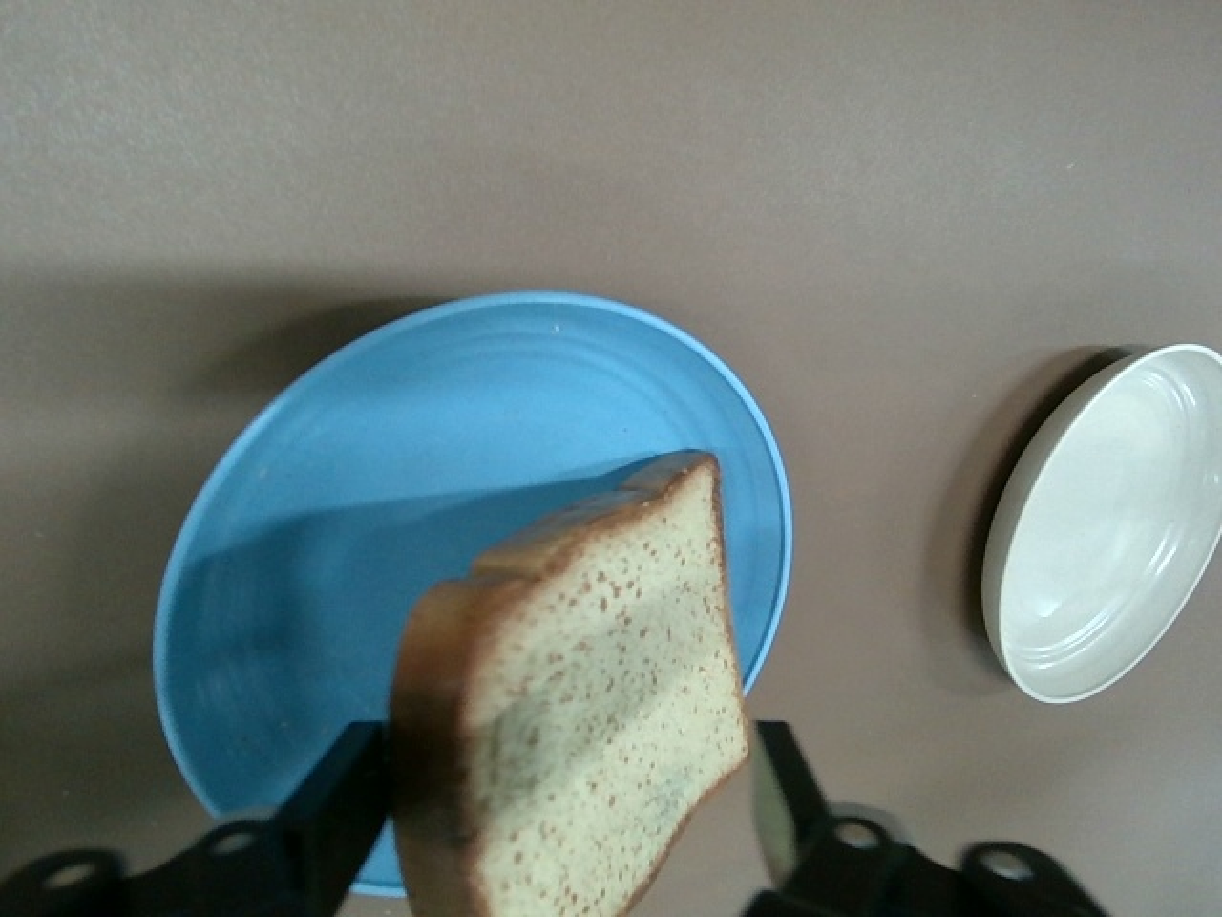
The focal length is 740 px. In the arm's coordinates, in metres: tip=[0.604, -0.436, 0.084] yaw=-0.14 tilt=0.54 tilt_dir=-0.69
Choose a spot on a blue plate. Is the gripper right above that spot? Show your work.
Blue plate: at (327, 516)
Where the gripper would land: (571, 746)
Gap right in the picture ≈ -0.038 m
Gap up in the picture ≈ 0.032 m
Picture right, in the arm's axes = (cos(yaw), sin(yaw)) = (cos(-0.14), sin(-0.14)) = (0.990, -0.140)
Picture up, in the arm's axes = (-sin(yaw), cos(yaw)) = (0.140, 0.990)
Move = gap right × picture right + gap up × picture up = -0.038 × (0.990, -0.140) + 0.032 × (0.140, 0.990) = (-0.033, 0.037) m
Target = tip + move = (0.604, -0.436) + (-0.033, 0.037) = (0.571, -0.399) m
Distance to move = √((-0.033)² + 0.037²) = 0.050 m
Lined up (within 0.02 m)? 0.050 ≥ 0.02, so no
